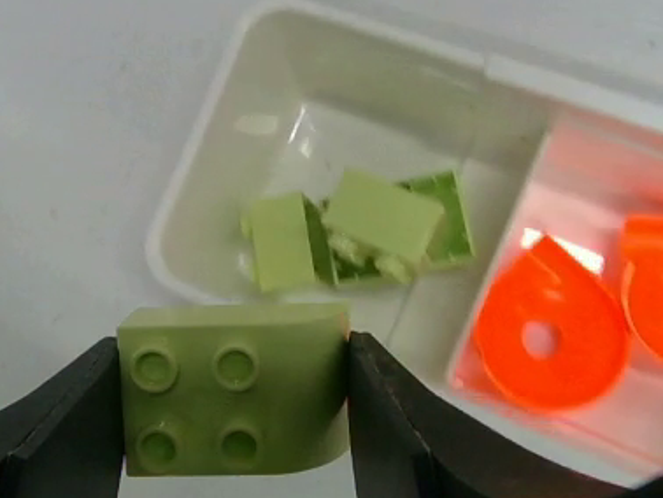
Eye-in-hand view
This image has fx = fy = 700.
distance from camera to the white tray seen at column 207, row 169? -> About 22.5 cm.
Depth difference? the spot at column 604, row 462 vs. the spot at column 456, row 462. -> 15.6 cm, approximately.
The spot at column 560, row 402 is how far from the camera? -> It's about 22.4 cm away.
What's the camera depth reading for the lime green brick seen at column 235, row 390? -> Around 12.7 cm.
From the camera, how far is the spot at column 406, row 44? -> I'd estimate 20.8 cm.
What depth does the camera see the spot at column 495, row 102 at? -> It's about 21.4 cm away.
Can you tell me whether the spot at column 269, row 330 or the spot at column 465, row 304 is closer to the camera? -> The spot at column 269, row 330 is closer.
